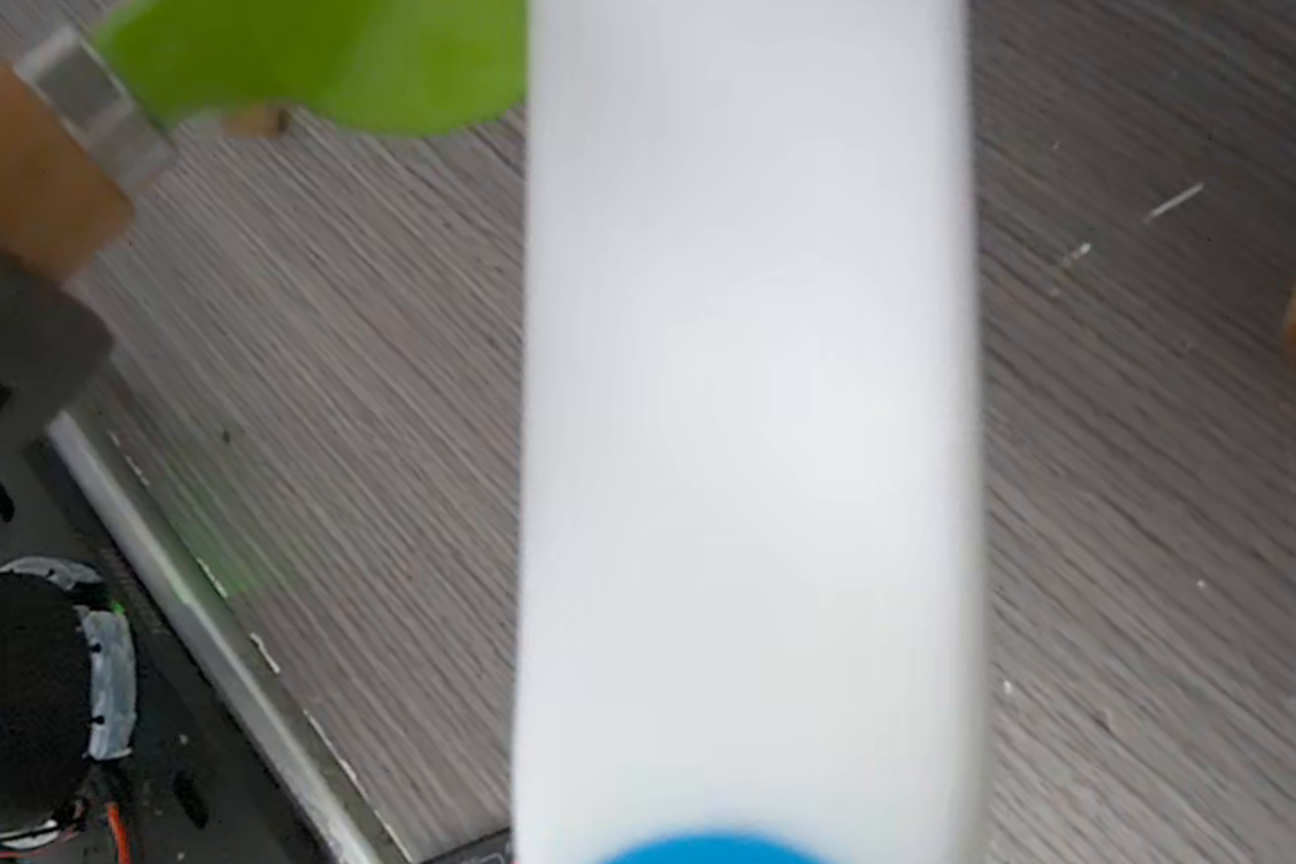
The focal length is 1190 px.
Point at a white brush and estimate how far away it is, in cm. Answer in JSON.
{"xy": [748, 229], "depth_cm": 8.8}
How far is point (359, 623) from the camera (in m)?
0.287
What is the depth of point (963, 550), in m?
0.082
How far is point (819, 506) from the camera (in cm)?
8.4
